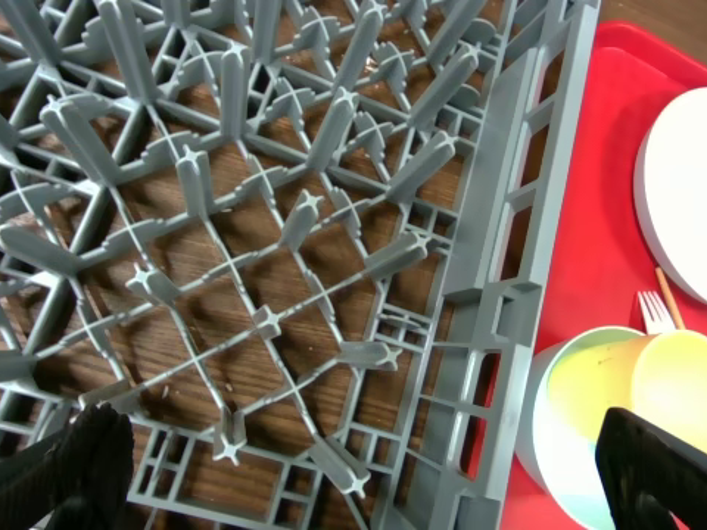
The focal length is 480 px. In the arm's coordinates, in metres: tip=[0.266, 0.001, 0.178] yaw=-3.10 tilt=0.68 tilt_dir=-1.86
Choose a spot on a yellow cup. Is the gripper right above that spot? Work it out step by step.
Yellow cup: pixel (666, 376)
Going straight down, the gripper lands at: (277, 382)
Offset right in the picture ≈ 0.190 m
Offset up in the picture ≈ 0.007 m
Picture right, in the arm's axes = (cos(yaw), sin(yaw)) = (cos(-3.10), sin(-3.10)) = (-0.999, -0.042)
Picture up, in the arm's axes = (-sin(yaw), cos(yaw)) = (0.042, -0.999)
Move = offset right · picture right + offset up · picture up = 0.190 · (-0.999, -0.042) + 0.007 · (0.042, -0.999) = (-0.190, -0.015) m
New position = tip + move = (0.266, 0.001) + (-0.190, -0.015) = (0.076, -0.014) m
Distance to move = √((-0.190)² + (-0.015)²) = 0.191 m
Lined up (within 0.02 m)? 0.191 ≥ 0.02, so no
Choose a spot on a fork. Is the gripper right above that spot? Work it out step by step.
Fork: pixel (656, 311)
Going straight down, the gripper lands at: (277, 382)
Offset right in the picture ≈ 0.272 m
Offset up in the picture ≈ 0.050 m
Picture right, in the arm's axes = (cos(yaw), sin(yaw)) = (cos(-3.10), sin(-3.10)) = (-0.999, -0.042)
Picture up, in the arm's axes = (-sin(yaw), cos(yaw)) = (0.042, -0.999)
Move = offset right · picture right + offset up · picture up = 0.272 · (-0.999, -0.042) + 0.050 · (0.042, -0.999) = (-0.270, -0.061) m
New position = tip + move = (0.266, 0.001) + (-0.270, -0.061) = (-0.004, -0.060) m
Distance to move = √((-0.270)² + (-0.061)²) = 0.277 m
Lined up (within 0.02 m)? 0.277 ≥ 0.02, so no
